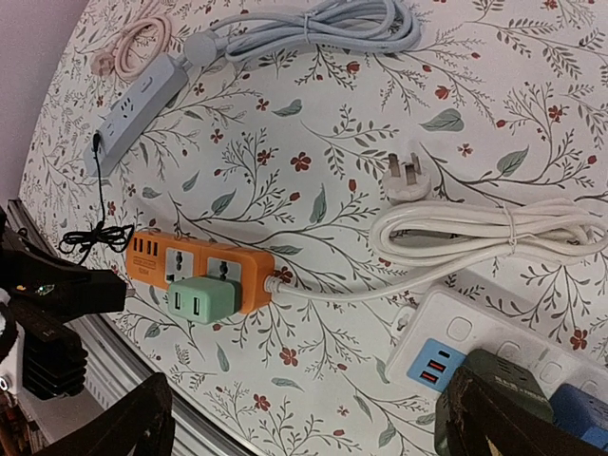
Question: Hand placement for shoving the plug at column 406, row 180 toward the gripper: left or right side of it, from the camera's view?
Answer: Right.

Question: Treated as a south-up map, would the white power strip at column 448, row 327 lie to the south of the plug at column 406, row 180?
Answer: No.

Question: Scanning this photo from top to bottom, which do you reach first, the plug at column 406, row 180 or the white power strip at column 448, row 327?
Answer: The plug.

Question: To move the plug at column 406, row 180 away from the middle of the image, do I slide it left or right?
Answer: Right.

